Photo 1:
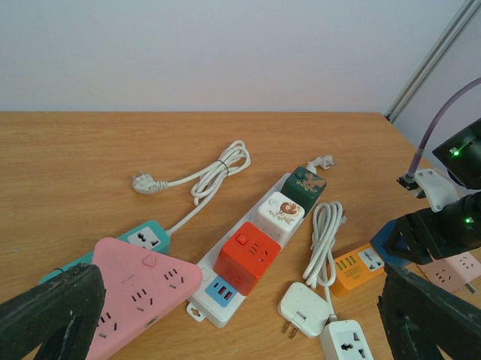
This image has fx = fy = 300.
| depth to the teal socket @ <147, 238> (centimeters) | 40.8 |
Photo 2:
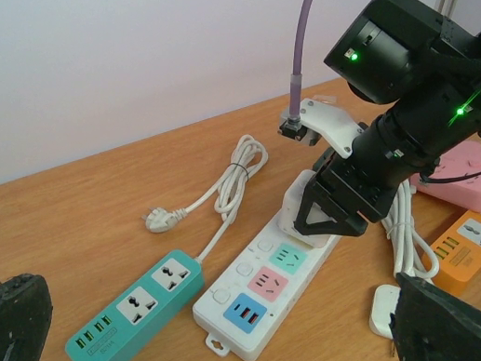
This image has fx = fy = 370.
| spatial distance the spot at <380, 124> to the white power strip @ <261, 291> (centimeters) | 20.8 |
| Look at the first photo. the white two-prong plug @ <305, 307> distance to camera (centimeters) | 40.6 |
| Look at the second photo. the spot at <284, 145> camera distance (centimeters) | 63.6 |
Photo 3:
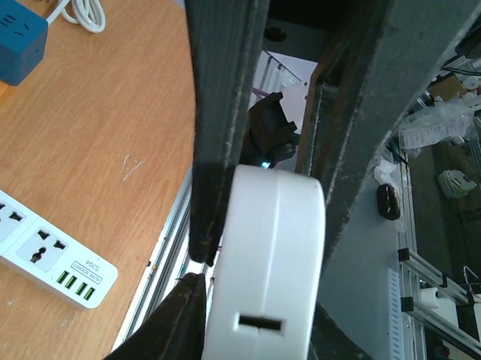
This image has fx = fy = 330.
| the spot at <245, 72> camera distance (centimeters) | 5.9 |
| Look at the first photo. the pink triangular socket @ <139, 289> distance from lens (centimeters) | 33.0 |
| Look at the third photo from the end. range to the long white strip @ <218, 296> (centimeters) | 37.6 |
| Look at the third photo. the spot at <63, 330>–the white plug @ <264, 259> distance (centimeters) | 36.1 |
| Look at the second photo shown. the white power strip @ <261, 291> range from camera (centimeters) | 39.4 |
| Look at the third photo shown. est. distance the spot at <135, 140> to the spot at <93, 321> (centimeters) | 23.8 |
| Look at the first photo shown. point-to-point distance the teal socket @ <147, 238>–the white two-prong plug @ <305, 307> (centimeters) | 23.9 |
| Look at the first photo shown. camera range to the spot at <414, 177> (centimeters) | 41.2 |
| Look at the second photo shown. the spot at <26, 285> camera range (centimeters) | 8.3 |
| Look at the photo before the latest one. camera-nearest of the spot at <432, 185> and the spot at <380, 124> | spot at <380, 124> |
